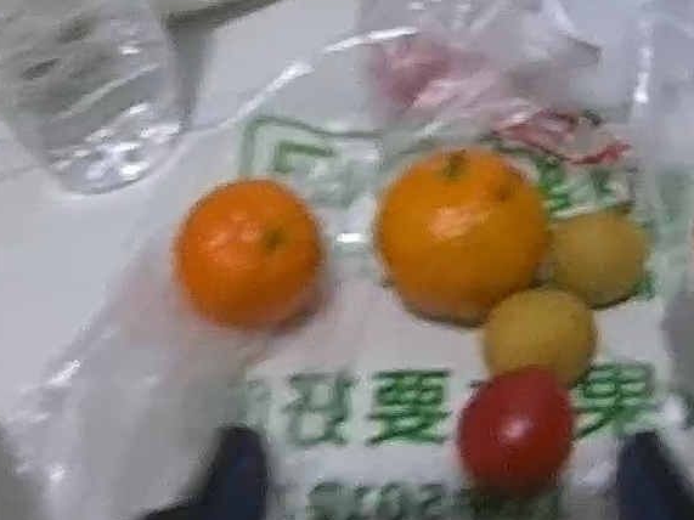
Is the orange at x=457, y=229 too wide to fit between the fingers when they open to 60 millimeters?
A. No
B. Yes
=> A. No
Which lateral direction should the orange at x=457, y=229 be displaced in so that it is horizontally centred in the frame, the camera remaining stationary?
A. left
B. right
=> A. left
